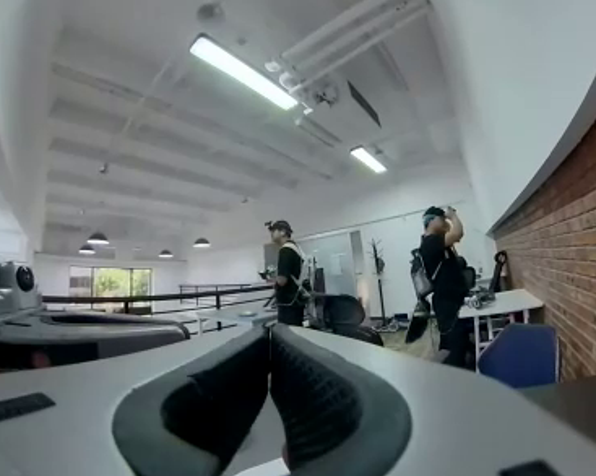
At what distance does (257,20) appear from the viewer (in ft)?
5.412

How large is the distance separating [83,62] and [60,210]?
5.209m

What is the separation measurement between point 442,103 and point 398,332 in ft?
13.114

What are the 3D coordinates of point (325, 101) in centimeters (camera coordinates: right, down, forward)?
(31.3, -139.3, 229.8)

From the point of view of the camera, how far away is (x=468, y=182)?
4.286 m

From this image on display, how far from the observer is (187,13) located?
1526 millimetres

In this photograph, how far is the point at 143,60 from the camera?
196.1 cm

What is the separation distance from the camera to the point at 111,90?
214.1 centimetres

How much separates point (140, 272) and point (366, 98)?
613.3 cm

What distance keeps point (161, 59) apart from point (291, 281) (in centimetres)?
287.2

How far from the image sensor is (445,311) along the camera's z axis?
2.030 meters

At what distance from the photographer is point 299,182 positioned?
6443 millimetres

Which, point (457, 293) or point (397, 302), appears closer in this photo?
point (457, 293)

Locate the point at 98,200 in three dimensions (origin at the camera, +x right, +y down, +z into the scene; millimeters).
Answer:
(-5170, -848, 5110)

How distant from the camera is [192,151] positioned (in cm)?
412.1

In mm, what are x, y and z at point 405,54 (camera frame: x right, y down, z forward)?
(1214, -1912, 2130)

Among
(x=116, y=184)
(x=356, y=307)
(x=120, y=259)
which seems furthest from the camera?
(x=120, y=259)

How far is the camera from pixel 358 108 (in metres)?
2.443

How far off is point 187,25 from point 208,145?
8.676 feet

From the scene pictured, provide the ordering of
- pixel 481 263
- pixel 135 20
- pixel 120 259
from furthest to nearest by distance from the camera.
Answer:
pixel 120 259, pixel 481 263, pixel 135 20

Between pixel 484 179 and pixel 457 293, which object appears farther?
pixel 484 179

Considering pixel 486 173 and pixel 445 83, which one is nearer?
pixel 486 173

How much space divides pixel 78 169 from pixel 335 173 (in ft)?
19.142
